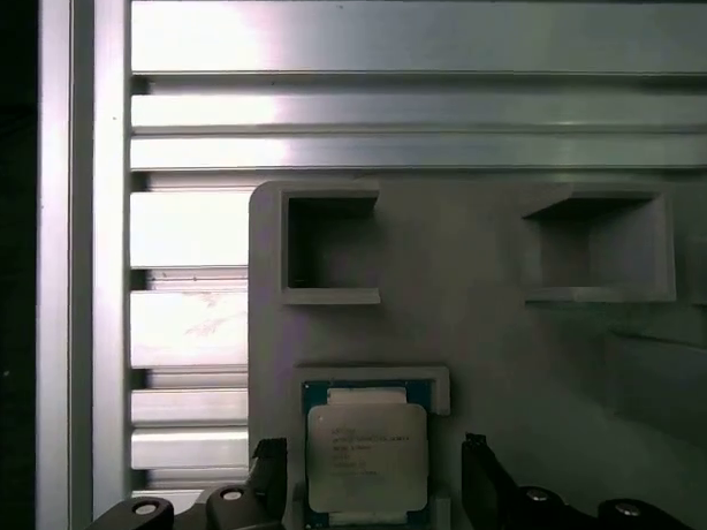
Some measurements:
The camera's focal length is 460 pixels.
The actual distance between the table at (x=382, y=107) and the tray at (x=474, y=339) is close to 4.0 in.
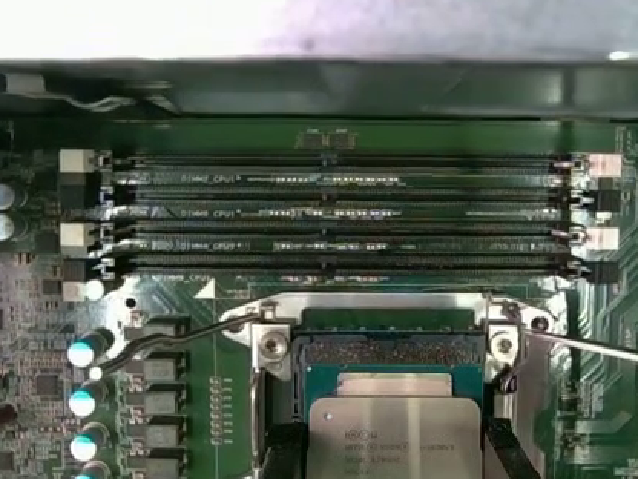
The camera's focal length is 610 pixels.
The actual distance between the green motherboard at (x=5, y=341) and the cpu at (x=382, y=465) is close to 4.8 in.
